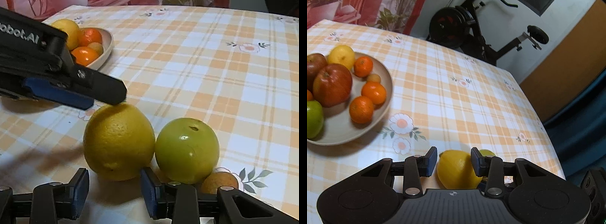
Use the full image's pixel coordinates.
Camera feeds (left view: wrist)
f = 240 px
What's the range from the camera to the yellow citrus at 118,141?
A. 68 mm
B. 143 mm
B. 143 mm
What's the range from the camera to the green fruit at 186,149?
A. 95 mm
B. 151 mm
B. 151 mm
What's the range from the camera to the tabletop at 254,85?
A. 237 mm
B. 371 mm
A. 237 mm
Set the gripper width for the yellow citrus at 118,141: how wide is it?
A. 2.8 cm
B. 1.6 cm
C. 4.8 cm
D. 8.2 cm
C. 4.8 cm
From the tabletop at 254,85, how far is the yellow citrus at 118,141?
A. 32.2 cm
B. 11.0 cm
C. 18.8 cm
C. 18.8 cm
